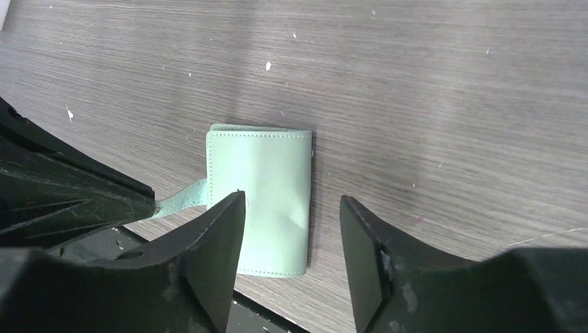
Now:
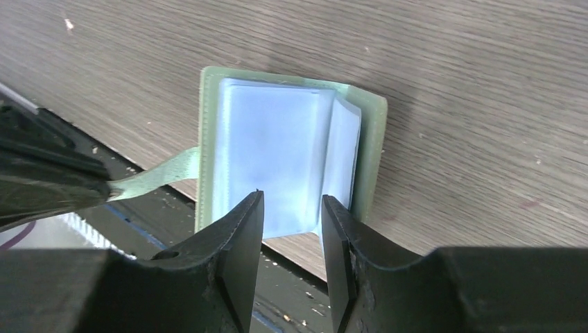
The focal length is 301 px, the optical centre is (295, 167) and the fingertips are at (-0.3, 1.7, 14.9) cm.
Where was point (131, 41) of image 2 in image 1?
[116, 123]
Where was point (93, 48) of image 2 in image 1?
[88, 131]
